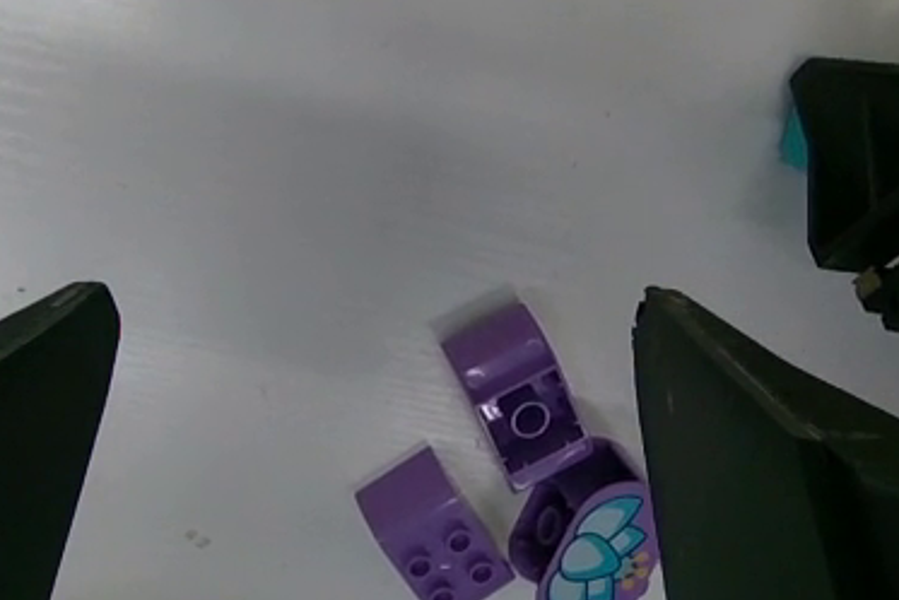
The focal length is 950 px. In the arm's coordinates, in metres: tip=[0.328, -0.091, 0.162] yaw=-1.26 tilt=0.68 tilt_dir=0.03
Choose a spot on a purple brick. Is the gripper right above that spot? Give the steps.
Purple brick: pixel (427, 531)
Where the gripper would land: (266, 148)
Error right in the picture ≈ 0.050 m
Error up in the picture ≈ -0.129 m
Picture right, in the arm's axes = (cos(yaw), sin(yaw)) = (cos(-1.26), sin(-1.26)) = (0.306, -0.952)
Picture up, in the arm's axes = (-sin(yaw), cos(yaw)) = (0.952, 0.306)
Move = error right × picture right + error up × picture up = 0.050 × (0.306, -0.952) + (-0.129) × (0.952, 0.306) = (-0.108, -0.087) m
Goal = tip + move = (0.328, -0.091) + (-0.108, -0.087) = (0.220, -0.178) m
Length of the move = √((-0.108)² + (-0.087)²) = 0.139 m
Lined up (within 0.02 m)? 0.139 ≥ 0.02, so no
